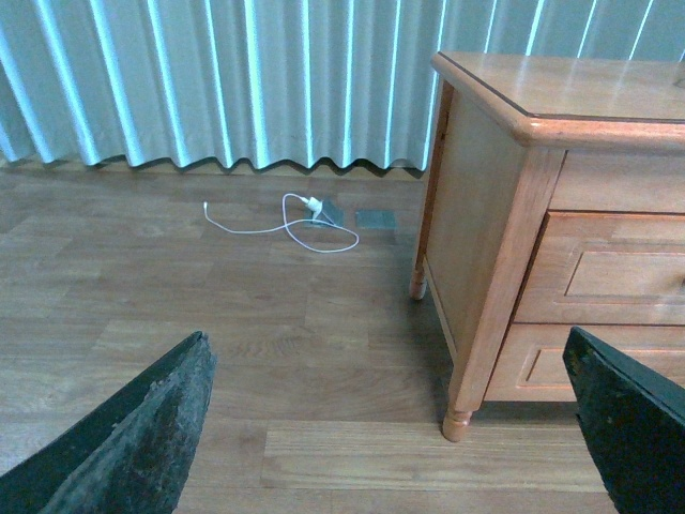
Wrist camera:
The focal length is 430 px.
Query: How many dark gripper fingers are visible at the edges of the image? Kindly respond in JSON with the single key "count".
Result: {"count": 2}
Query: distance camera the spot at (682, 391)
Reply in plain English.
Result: Maybe 7.6 centimetres.
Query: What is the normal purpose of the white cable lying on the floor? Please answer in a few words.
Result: Charging or powering a device.
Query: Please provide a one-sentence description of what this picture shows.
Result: The picture shows a room with a wood-look floor, a wooden cabinet with drawers on the right, a pleated blue-grey curtain at the back, and a white cable plugged in at a floor outlet, with dark gripper fingers visible at the lower edges.
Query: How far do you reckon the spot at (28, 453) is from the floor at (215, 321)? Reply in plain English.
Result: Straight line: 37.0 centimetres.
